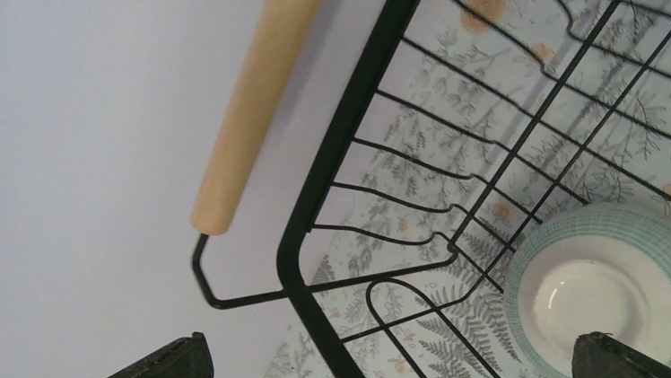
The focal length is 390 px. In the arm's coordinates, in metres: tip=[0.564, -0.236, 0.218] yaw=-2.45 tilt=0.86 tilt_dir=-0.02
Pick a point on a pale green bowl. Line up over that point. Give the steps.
Pale green bowl: at (669, 241)
Where the gripper would land: (560, 299)
Offset right in the picture ≈ 0.043 m
Offset up in the picture ≈ 0.027 m
Picture right, in the arm's axes = (cos(yaw), sin(yaw)) = (cos(-2.45), sin(-2.45)) = (-0.770, -0.638)
Picture up, in the arm's axes = (-sin(yaw), cos(yaw)) = (0.638, -0.770)
Move = offset right * picture right + offset up * picture up = 0.043 * (-0.770, -0.638) + 0.027 * (0.638, -0.770) = (-0.016, -0.048) m
New position = tip + move = (0.564, -0.236) + (-0.016, -0.048) = (0.548, -0.284) m
Distance to move = sqrt((-0.016)^2 + (-0.048)^2) = 0.051 m
Lined up before moving (within 0.02 m)? 0.051 >= 0.02, so no
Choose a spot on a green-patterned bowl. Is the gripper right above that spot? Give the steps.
Green-patterned bowl: at (616, 273)
Where the gripper would land: (560, 299)
Offset right in the picture ≈ 0.022 m
Offset up in the picture ≈ 0.013 m
Picture right, in the arm's axes = (cos(yaw), sin(yaw)) = (cos(-2.45), sin(-2.45)) = (-0.770, -0.638)
Picture up, in the arm's axes = (-sin(yaw), cos(yaw)) = (0.638, -0.770)
Move = offset right * picture right + offset up * picture up = 0.022 * (-0.770, -0.638) + 0.013 * (0.638, -0.770) = (-0.009, -0.024) m
New position = tip + move = (0.564, -0.236) + (-0.009, -0.024) = (0.555, -0.260) m
Distance to move = sqrt((-0.009)^2 + (-0.024)^2) = 0.026 m
Lined up (within 0.02 m)? 0.026 >= 0.02, so no
